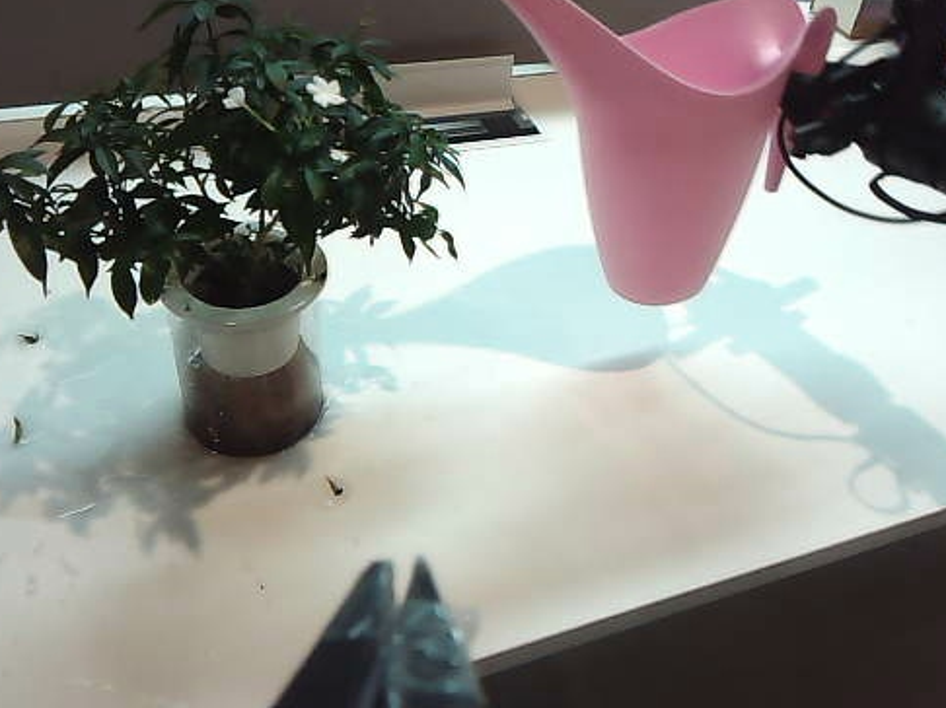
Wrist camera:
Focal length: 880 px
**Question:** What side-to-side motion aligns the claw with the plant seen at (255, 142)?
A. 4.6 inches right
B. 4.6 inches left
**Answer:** B

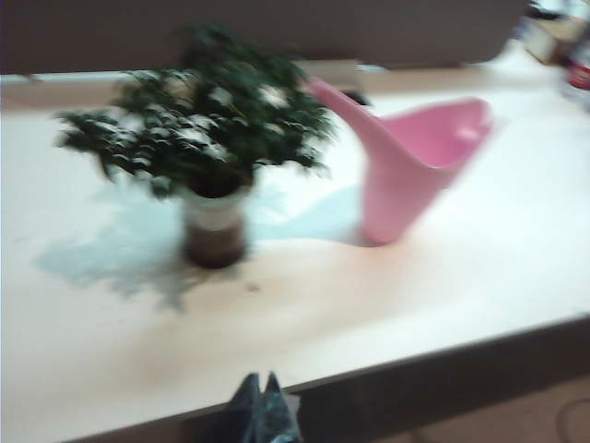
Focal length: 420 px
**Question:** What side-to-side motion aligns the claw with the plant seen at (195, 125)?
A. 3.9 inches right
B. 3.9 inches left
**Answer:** B

